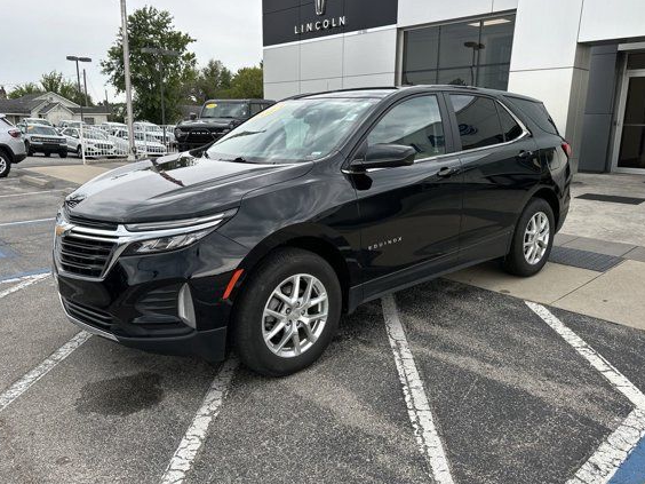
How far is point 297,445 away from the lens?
101 inches

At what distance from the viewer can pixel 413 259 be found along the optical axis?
3745 mm

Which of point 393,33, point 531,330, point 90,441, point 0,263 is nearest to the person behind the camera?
point 90,441

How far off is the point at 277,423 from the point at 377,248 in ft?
4.27

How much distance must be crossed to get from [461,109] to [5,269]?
15.8ft

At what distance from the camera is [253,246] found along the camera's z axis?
9.16ft

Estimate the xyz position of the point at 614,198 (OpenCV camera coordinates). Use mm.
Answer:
(5316, -791, 9448)

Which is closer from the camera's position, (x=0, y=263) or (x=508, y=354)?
(x=508, y=354)

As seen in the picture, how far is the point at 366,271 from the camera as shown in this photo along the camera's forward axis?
11.2 ft

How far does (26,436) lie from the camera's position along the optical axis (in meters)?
2.63

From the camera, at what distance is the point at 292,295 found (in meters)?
3.06

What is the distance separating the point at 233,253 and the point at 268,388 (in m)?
0.89

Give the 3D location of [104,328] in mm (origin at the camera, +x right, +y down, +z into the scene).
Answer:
(-1206, 481, 2877)

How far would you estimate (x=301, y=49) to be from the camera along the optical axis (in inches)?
750

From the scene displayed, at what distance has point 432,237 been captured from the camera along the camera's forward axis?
385 cm

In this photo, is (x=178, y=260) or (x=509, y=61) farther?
(x=509, y=61)

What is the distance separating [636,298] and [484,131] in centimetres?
199

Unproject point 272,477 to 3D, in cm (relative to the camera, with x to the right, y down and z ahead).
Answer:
(-22, 106, 234)

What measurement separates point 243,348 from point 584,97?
37.6 feet

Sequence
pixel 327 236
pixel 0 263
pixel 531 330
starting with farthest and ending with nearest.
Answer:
pixel 0 263 → pixel 531 330 → pixel 327 236

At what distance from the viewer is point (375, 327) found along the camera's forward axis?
12.9 ft

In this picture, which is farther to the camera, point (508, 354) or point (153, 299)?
point (508, 354)

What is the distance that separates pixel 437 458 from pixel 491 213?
243cm
